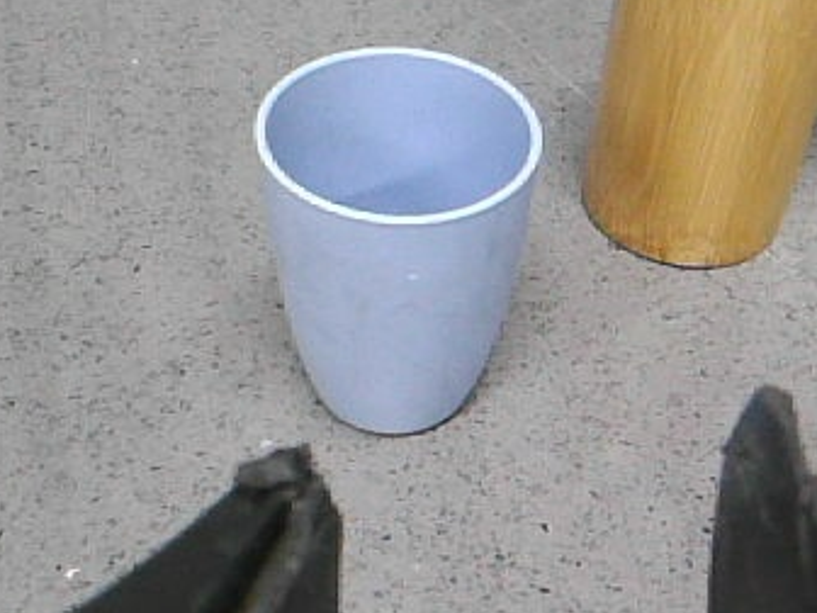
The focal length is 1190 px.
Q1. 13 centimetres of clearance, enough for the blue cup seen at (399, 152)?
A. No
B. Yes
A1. B

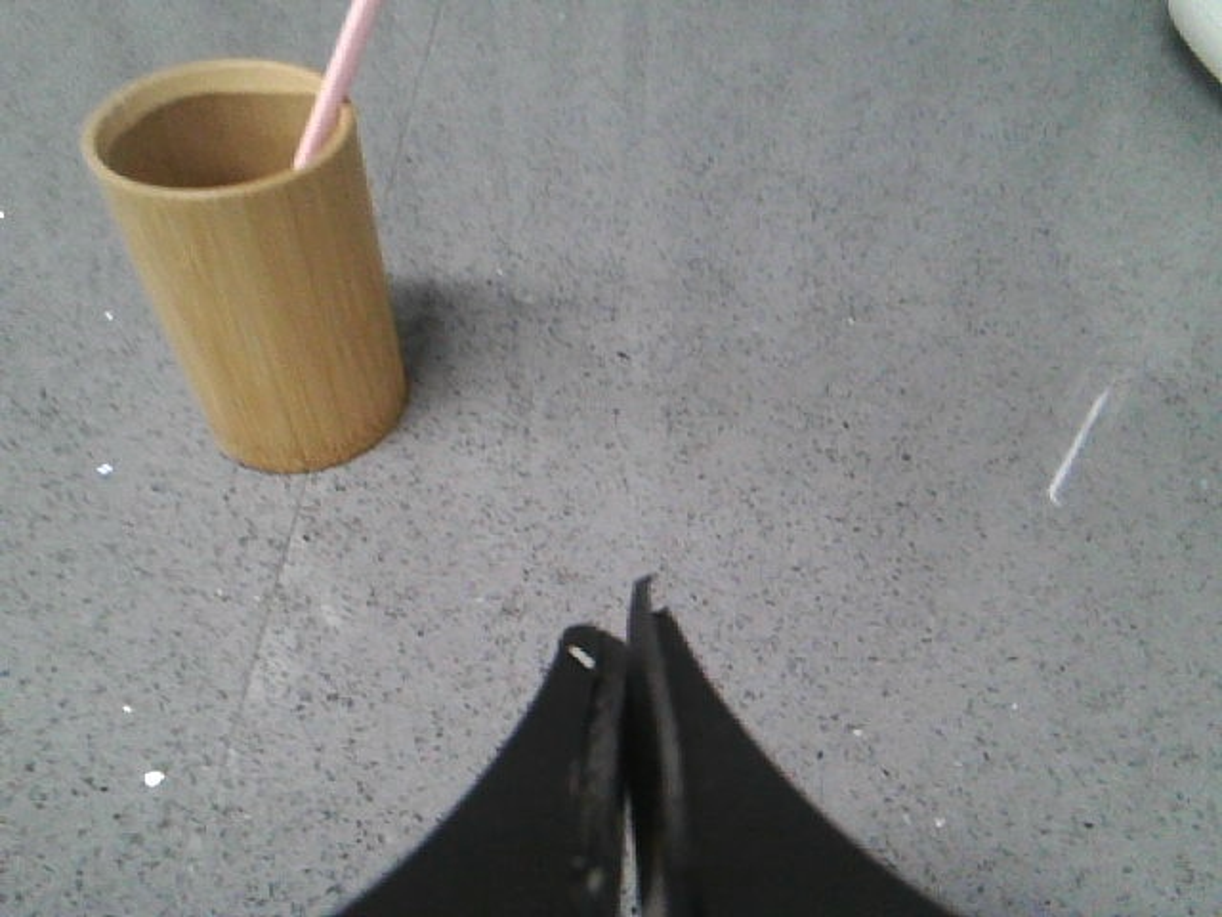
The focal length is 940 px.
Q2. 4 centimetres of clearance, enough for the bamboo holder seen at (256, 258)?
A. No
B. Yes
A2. A

